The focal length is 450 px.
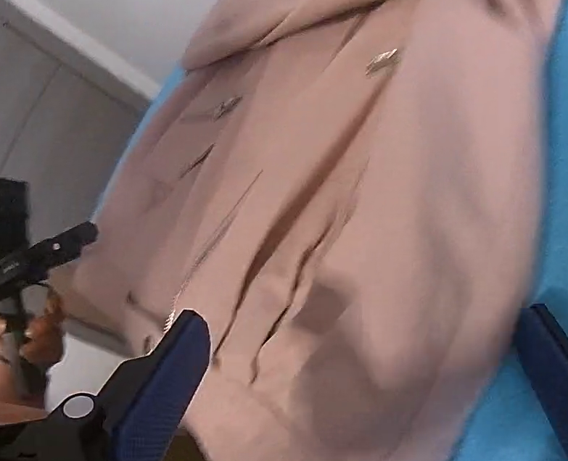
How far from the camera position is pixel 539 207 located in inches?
4.44

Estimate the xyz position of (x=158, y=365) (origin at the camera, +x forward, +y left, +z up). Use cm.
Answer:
(9.2, 2.8, -3.0)

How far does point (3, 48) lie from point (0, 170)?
38.2 cm

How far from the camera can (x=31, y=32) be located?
45.65 inches

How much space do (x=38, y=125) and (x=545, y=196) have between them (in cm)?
147.7

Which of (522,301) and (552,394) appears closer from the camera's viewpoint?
(552,394)

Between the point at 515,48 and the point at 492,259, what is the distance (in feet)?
0.25

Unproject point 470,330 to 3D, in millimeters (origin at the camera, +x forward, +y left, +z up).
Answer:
(108, -48, -27)

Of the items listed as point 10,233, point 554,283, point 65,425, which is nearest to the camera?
point 65,425

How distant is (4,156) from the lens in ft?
3.97

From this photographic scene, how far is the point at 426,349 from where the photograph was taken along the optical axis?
4.29 inches

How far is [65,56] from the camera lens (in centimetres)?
123.4

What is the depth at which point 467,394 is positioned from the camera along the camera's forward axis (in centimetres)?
10.6

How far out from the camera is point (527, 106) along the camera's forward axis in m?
0.12

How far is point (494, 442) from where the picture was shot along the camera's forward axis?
0.10m

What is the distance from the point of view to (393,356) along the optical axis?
0.11 meters

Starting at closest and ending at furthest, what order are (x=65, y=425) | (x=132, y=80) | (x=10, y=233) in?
1. (x=65, y=425)
2. (x=10, y=233)
3. (x=132, y=80)

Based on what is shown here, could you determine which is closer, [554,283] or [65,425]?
[65,425]

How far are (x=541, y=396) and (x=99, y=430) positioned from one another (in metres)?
0.10

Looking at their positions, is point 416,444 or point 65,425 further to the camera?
point 416,444

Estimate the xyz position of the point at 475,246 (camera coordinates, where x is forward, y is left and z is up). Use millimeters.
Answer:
(114, -52, -5)

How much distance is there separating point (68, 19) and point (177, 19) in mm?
532

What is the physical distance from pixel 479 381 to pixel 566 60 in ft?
0.38
